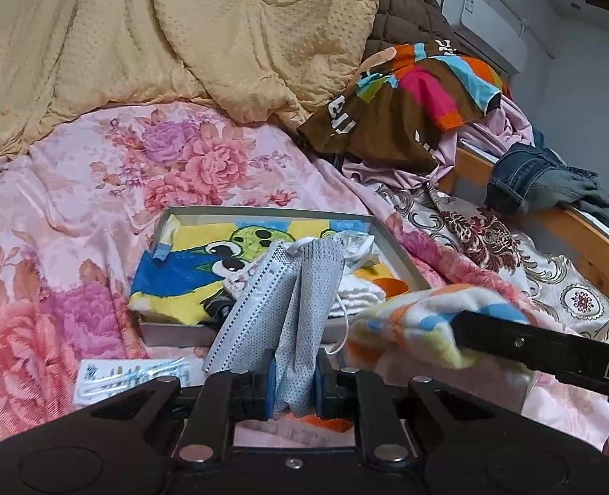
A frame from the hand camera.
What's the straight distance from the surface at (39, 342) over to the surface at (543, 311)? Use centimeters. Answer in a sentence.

The distance separating the surface at (39, 342) and the surface at (543, 311) is roughly 58.7 cm.

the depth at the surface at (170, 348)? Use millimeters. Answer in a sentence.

The camera is separated from the surface at (170, 348) by 303 mm.

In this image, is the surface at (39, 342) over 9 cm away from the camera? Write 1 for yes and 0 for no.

1

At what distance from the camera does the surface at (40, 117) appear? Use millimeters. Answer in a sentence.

Looking through the camera, the surface at (40, 117) is about 516 mm away.

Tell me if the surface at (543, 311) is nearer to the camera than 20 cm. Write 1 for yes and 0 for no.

0

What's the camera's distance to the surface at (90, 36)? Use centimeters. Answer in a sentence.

Along the camera's viewing axis, the surface at (90, 36) is 57.3 cm out.

